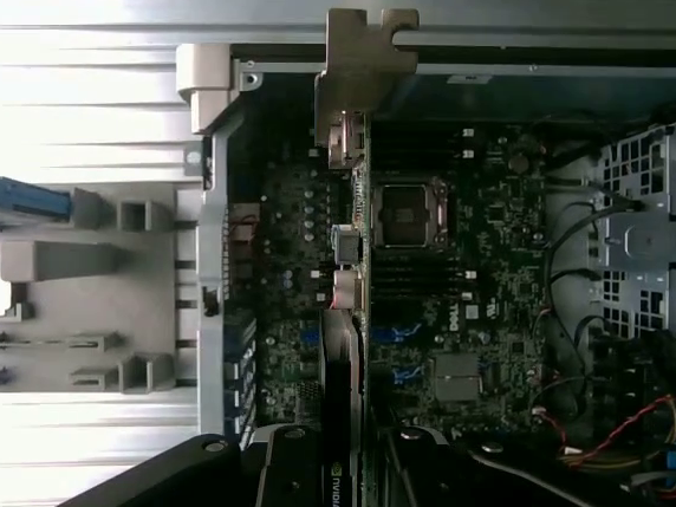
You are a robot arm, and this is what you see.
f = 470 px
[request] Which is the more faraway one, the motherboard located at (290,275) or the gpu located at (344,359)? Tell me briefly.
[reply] The motherboard is the farther one.
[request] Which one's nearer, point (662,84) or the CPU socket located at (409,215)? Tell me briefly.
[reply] Point (662,84).
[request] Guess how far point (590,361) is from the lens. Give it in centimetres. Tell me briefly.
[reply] Estimated at 46.1 centimetres.
